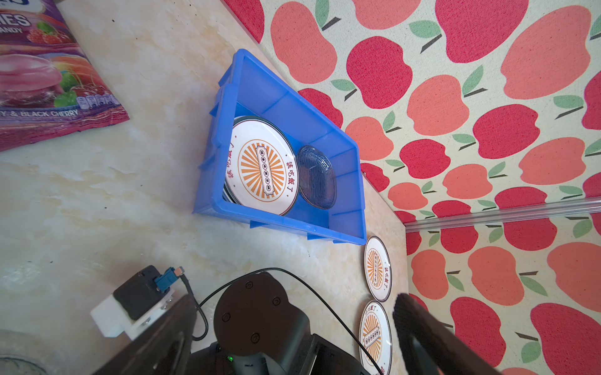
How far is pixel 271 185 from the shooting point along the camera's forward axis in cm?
39.8

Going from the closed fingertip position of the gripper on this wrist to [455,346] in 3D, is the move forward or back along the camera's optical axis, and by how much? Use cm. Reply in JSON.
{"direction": "back", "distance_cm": 3.0}

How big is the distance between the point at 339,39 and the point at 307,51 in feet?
0.272

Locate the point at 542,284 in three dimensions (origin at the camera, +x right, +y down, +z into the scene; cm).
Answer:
(76.6, 29.4, 65.3)

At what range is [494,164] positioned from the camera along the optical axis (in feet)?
2.208

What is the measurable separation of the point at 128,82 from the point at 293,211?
337 mm

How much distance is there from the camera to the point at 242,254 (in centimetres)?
35.2

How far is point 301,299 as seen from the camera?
16.67 inches

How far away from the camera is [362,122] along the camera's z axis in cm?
65.7

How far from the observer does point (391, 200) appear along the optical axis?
36.09 inches

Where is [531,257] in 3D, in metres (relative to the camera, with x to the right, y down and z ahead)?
(0.785, 0.232, 0.699)

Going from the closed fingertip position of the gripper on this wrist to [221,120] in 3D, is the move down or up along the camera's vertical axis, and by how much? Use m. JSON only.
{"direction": "up", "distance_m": 0.126}

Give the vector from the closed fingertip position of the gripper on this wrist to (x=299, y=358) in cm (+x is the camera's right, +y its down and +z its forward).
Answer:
(0.3, 6.2, 5.1)

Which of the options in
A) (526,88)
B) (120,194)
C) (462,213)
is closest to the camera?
(120,194)

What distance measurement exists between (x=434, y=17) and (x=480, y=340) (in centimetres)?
88.7

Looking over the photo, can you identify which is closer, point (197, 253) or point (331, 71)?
point (197, 253)

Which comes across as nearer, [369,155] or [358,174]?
[358,174]

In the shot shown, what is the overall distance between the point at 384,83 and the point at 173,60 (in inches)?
19.25

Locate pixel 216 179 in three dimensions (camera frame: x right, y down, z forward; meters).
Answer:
(-0.092, -0.005, 0.244)

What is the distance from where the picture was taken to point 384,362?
1.923ft

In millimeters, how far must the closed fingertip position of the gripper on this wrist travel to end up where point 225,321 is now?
93

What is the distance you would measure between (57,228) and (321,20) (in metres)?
0.561

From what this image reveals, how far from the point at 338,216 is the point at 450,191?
56.0 centimetres

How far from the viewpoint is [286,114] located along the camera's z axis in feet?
1.459

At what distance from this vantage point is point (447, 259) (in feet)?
2.799

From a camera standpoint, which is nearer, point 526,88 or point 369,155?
point 526,88

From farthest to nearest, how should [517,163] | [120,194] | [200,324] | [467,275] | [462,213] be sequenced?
[462,213]
[467,275]
[517,163]
[200,324]
[120,194]
